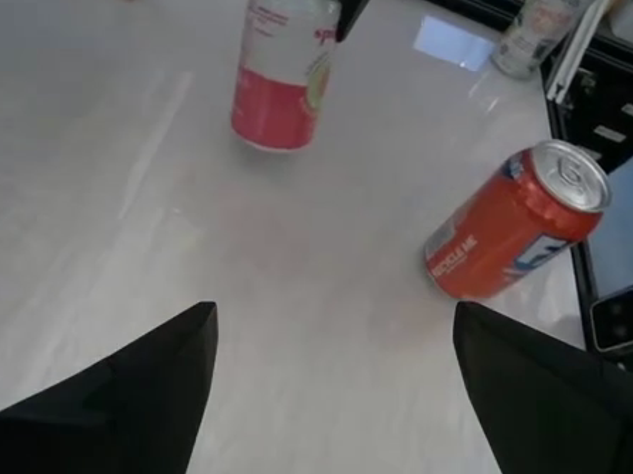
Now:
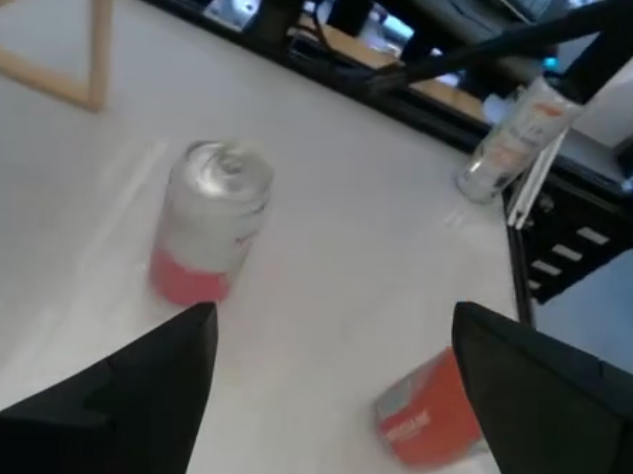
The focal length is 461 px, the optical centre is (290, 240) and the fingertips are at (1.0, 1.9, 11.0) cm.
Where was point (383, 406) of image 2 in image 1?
[431, 246]
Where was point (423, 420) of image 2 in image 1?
[469, 245]
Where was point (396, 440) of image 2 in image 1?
[442, 275]
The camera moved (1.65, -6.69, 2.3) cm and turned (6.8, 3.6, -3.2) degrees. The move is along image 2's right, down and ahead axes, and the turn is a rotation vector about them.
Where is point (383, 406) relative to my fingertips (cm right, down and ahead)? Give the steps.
Same point in image 1: (431, 246)
Lens distortion: small
Without the rotation = (431, 246) rotated by (-6.8, -3.6, 3.2) degrees = (399, 308)
Parallax in y = 308 − 406 = -98 px
Pixels from centre = 308 − 240 = 68 px
Depth = (focal length × move down − pixels from centre × move ahead) / parallax = (461 × (-6.69) − 68 × 2.3) / (-98) = (-3084.09 − 156.4) / (-98) = -3240.49 / (-98) = 33.1 cm
Right of the camera = (x − centre x) × depth / focal length = (383 − 290) × 33.1 / 461 = 6.7 cm
Down from the camera = (y − centre y) × depth / focal length = (406 − 240) × 33.1 / 461 = 11.9 cm
From the fingertips = (right, down, depth) − fingertips = (6.7, 11.9, 33.1) − (1.0, 1.9, 11.0) = (5.7, 10.0, 22.1) cm
If I closed now, would that point be between the fingertips? no
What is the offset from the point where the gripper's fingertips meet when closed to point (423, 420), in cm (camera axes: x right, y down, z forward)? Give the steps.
Same point in image 1: (469, 245)
Lens distortion: small
Without the rotation = (469, 245) rotated by (-6.8, -3.6, 3.2) degrees = (436, 308)
Parallax in y = 308 − 420 = -112 px
Pixels from centre = 308 − 240 = 68 px
Depth = (focal length × move down − pixels from centre × move ahead) / parallax = (461 × (-6.69) − 68 × 2.3) / (-112) = (-3084.09 − 156.4) / (-112) = -3240.49 / (-112) = 28.9 cm
Right of the camera = (x − centre x) × depth / focal length = (423 − 290) × 28.9 / 461 = 8.3 cm
Down from the camera = (y − centre y) × depth / focal length = (420 − 240) × 28.9 / 461 = 11.3 cm
From the fingertips = (right, down, depth) − fingertips = (8.3, 11.3, 28.9) − (1.0, 1.9, 11.0) = (7.3, 9.4, 17.9) cm
If I closed now, would that point be between the fingertips? no
